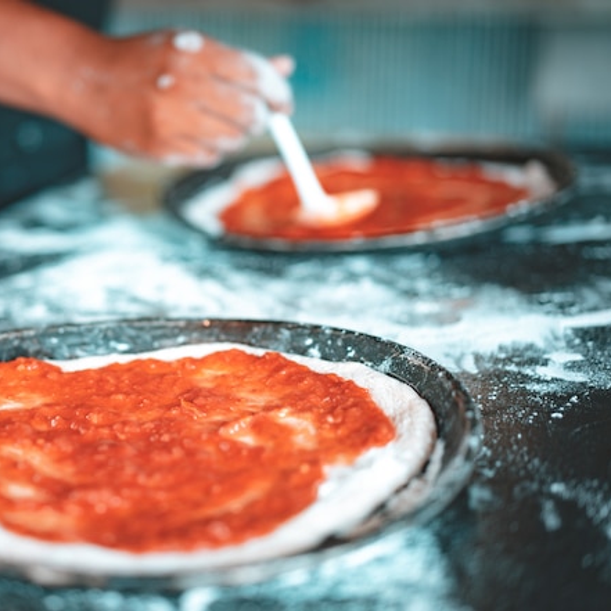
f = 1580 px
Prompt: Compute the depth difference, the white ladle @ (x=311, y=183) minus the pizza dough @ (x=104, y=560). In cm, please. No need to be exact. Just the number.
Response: 49

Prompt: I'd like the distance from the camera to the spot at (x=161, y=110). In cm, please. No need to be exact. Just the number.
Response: 113

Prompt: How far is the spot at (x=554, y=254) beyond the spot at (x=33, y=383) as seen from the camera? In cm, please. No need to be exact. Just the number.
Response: 25

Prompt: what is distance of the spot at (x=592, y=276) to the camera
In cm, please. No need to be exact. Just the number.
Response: 105

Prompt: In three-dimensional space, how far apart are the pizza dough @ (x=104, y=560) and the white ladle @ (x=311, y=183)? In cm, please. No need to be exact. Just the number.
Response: 55

